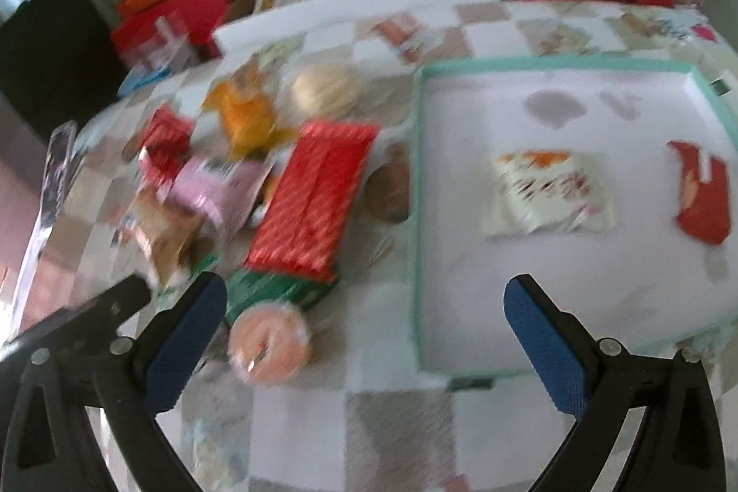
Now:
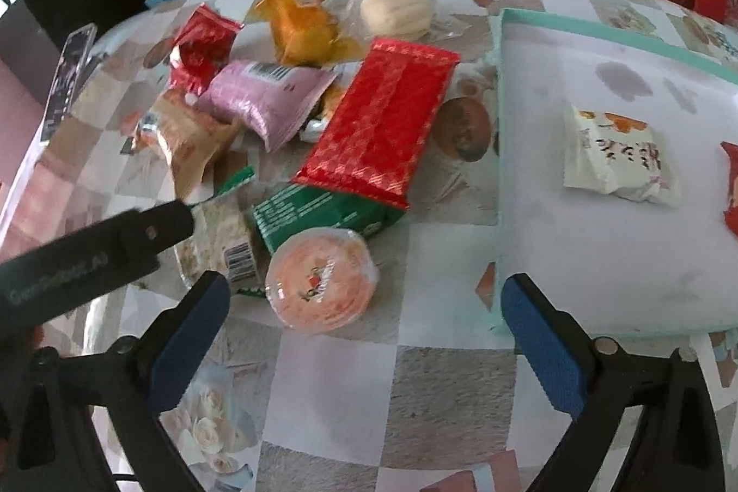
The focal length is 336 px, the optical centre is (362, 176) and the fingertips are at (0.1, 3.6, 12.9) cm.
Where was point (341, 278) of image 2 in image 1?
[282, 341]
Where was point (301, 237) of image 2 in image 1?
[251, 311]
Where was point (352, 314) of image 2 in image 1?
[292, 370]
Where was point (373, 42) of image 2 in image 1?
[302, 128]
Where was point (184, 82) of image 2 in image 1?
[155, 178]
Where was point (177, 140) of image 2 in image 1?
[153, 236]
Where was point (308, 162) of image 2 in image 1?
[252, 249]
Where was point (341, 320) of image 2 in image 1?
[285, 375]
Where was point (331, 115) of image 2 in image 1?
[269, 203]
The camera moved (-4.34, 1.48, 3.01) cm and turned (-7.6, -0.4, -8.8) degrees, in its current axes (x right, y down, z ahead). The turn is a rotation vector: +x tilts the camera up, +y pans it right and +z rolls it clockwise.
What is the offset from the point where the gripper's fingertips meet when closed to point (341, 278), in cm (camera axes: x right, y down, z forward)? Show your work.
In image 1: (282, 341)
Lens distortion: too large to triangulate
Estimated depth ≈ 13.7 cm
Right of the camera = (x - centre x) × depth / focal length = (341 - 362) × 13.7 / 336 = -0.9 cm
Down from the camera = (y - centre y) × depth / focal length = (278 - 176) × 13.7 / 336 = 4.2 cm
From the fingertips = (right, down, depth) - fingertips = (-0.9, 4.2, 13.7) - (0.1, 3.6, 12.9) = (-1.0, 0.6, 0.8) cm
Would closing now pinch that exact spot? maybe
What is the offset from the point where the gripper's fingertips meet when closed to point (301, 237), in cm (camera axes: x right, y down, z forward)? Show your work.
In image 1: (251, 311)
Lens distortion: too large to triangulate
Estimated depth ≈ 15.1 cm
Right of the camera = (x - centre x) × depth / focal length = (301 - 362) × 15.1 / 336 = -2.7 cm
Down from the camera = (y - centre y) × depth / focal length = (237 - 176) × 15.1 / 336 = 2.7 cm
From the fingertips = (right, down, depth) - fingertips = (-2.7, 2.7, 15.1) - (0.1, 3.6, 12.9) = (-2.8, -0.9, 2.2) cm
Would closing now pinch that exact spot? no
